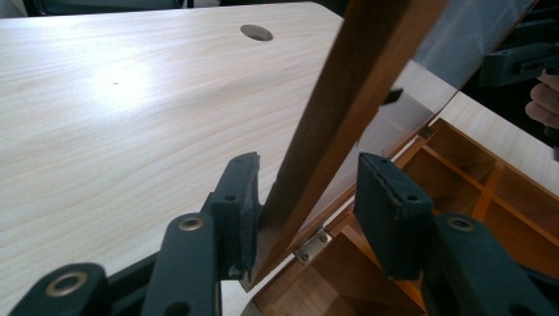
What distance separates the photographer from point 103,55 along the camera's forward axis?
0.944 ft

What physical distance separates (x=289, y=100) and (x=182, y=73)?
0.12 m

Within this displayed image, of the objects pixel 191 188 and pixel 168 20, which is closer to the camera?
pixel 191 188

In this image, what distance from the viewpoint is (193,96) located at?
0.28 m

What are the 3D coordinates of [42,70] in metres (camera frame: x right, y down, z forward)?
(-0.209, -0.078, 0.251)

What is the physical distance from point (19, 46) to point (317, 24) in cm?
41.9

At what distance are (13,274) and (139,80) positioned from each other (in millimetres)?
187

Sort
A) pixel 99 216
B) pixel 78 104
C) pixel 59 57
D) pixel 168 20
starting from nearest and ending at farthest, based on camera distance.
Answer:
pixel 99 216
pixel 78 104
pixel 59 57
pixel 168 20

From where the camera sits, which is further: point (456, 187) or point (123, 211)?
point (456, 187)

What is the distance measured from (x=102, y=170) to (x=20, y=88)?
11.0cm

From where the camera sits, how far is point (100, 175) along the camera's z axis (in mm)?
198

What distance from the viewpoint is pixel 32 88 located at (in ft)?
0.77

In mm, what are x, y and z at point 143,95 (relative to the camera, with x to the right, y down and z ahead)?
(-127, -58, 264)

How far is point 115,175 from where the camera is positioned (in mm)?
201

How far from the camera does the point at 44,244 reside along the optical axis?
161 millimetres

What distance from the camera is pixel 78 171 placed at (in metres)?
0.20

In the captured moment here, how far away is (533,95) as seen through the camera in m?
0.26

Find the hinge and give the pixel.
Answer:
(313, 245)
